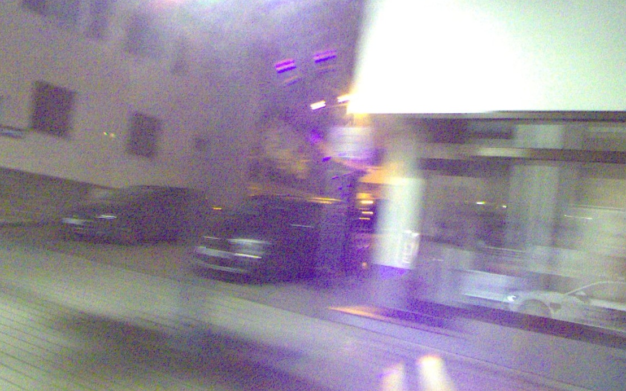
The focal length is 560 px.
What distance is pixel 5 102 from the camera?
14.0 metres

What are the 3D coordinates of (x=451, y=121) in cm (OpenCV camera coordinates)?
(188, -97, 748)

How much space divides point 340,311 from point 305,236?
9.83 ft

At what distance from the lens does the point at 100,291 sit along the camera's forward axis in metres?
8.23

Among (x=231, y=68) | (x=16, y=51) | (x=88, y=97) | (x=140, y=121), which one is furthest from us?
(x=140, y=121)

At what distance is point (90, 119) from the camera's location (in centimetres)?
1680

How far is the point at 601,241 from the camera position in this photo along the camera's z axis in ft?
20.1

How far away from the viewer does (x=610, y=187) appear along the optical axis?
973cm

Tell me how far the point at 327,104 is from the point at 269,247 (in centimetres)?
2955

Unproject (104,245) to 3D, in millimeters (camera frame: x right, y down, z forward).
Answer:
(-4983, 1163, 13753)

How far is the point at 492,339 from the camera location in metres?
6.42

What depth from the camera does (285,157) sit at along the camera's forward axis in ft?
90.4

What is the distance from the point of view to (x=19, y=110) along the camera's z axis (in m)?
15.2

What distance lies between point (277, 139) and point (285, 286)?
18.8 metres

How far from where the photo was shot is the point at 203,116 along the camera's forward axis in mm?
20378

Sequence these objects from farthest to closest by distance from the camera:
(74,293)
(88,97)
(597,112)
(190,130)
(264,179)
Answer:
(264,179), (190,130), (88,97), (74,293), (597,112)

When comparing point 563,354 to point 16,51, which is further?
point 16,51

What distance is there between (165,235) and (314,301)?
261 inches

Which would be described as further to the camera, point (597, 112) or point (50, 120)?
point (50, 120)

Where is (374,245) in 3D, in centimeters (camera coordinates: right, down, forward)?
(215, 164, 1898)

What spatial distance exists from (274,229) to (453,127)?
12.1 ft

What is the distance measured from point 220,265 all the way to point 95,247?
480cm

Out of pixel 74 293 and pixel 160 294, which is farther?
pixel 160 294
